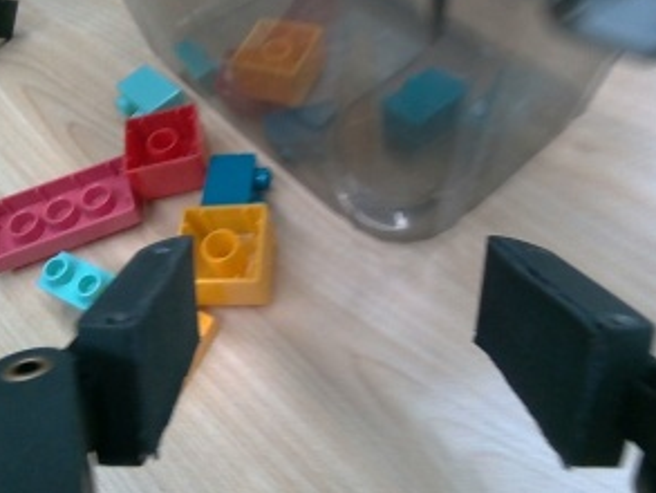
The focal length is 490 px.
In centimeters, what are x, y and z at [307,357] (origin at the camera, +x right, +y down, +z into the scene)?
(-0.7, 3.8, 16.8)

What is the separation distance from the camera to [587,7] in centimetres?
8.7

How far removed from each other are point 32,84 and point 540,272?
0.924 feet

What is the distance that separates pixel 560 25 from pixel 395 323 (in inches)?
4.19

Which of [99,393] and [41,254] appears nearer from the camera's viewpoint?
[99,393]

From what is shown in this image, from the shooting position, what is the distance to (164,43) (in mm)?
224

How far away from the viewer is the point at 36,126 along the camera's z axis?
0.789 feet

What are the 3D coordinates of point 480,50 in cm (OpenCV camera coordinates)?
(3.1, -4.0, 10.1)

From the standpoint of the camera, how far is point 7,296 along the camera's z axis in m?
0.190

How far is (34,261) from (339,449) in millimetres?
142

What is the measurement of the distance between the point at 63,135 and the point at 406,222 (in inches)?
6.99

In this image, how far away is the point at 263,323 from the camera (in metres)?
0.175

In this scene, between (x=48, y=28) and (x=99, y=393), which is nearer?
(x=99, y=393)

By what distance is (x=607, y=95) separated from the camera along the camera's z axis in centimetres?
21.6

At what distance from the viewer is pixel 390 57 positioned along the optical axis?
4.12 inches

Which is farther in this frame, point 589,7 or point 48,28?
point 48,28

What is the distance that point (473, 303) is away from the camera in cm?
17.3

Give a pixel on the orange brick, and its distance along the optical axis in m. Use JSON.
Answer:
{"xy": [229, 252], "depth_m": 0.175}
